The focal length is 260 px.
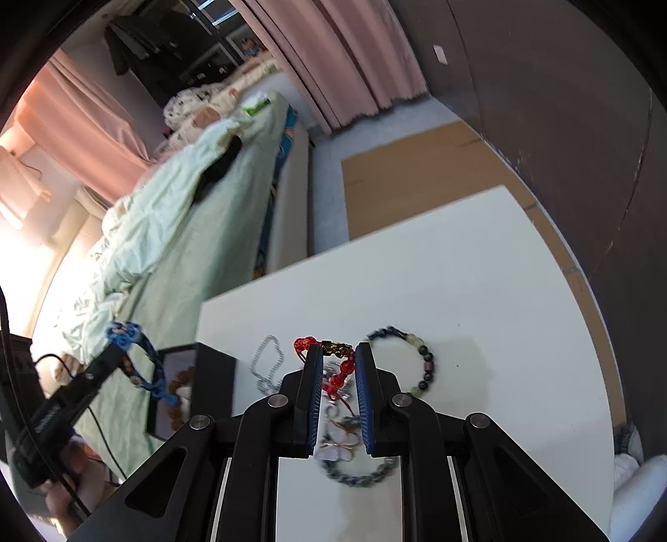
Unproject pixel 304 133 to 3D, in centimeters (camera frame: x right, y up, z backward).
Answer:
(-18.3, 86.7, -126.0)

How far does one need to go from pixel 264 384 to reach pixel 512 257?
0.856 ft

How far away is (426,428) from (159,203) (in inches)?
49.18

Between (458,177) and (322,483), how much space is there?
38.03 inches

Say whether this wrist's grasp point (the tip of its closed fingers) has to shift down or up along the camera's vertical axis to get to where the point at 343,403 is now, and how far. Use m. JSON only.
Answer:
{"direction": "down", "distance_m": 0.059}

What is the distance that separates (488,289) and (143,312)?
0.666m

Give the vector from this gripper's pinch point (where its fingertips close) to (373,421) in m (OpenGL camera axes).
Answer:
(0.010, -0.003, 0.061)

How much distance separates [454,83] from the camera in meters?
0.776

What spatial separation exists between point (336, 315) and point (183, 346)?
0.569ft

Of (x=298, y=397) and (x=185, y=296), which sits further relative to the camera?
(x=185, y=296)

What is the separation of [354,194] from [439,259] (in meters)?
0.882

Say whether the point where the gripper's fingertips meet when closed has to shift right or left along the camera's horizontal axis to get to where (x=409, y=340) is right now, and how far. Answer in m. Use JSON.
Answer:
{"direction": "right", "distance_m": 0.056}

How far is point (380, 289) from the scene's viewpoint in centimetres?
23.2

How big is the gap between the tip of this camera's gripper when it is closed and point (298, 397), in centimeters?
5.1

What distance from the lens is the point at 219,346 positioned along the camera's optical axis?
0.298 m

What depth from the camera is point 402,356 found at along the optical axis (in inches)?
7.63

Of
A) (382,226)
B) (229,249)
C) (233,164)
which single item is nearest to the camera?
(229,249)

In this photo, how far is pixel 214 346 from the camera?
0.303m

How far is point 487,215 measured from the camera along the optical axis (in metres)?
0.208

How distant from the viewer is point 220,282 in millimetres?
424

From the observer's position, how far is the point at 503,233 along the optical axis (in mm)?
192

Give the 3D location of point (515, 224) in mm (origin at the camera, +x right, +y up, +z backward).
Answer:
(163, 57, -189)

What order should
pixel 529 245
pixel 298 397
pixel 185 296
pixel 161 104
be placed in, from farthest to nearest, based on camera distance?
pixel 161 104
pixel 185 296
pixel 529 245
pixel 298 397

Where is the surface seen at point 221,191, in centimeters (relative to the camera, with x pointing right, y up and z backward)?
(-30.2, 25.1, -59.1)

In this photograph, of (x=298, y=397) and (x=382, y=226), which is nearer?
(x=298, y=397)

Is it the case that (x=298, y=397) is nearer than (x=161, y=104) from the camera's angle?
Yes

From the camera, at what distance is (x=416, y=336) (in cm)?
19.4
